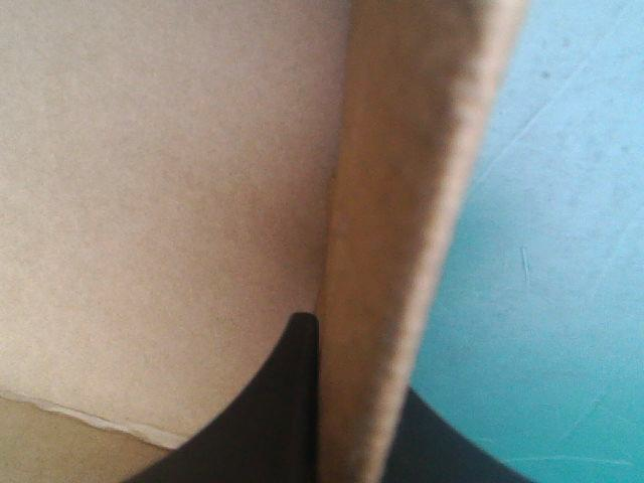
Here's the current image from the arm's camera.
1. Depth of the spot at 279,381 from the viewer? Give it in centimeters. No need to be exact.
About 9 centimeters.
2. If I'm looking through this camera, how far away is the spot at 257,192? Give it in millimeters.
Estimated at 157 millimeters.
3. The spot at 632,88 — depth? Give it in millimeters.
The spot at 632,88 sits about 138 millimeters away.
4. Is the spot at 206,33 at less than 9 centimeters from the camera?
nope
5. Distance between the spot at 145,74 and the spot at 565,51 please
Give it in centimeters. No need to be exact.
Looks like 12 centimeters.
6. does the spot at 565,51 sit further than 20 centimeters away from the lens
nope
